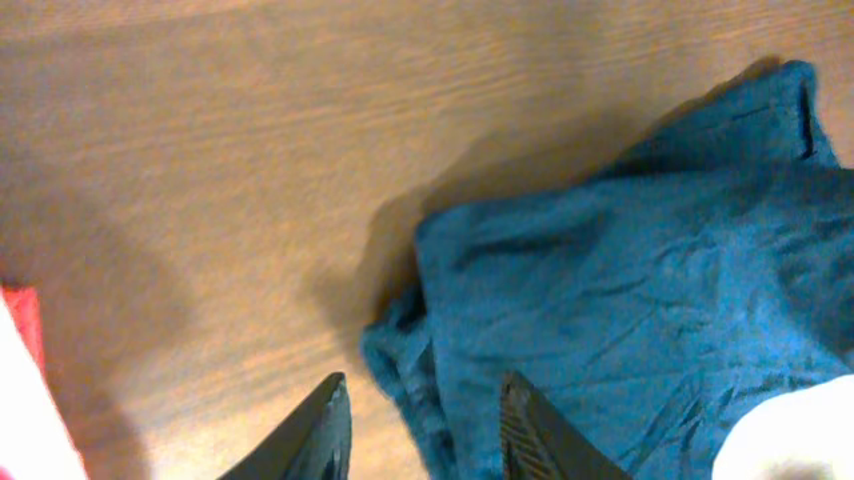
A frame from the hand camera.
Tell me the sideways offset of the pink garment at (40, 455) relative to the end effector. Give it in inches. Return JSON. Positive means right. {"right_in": -9.2}
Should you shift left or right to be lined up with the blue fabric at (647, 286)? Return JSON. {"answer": "right"}
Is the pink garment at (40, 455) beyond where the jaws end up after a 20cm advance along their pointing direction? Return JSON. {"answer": false}
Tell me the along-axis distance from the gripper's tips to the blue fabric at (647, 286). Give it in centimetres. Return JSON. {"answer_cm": 21.2}
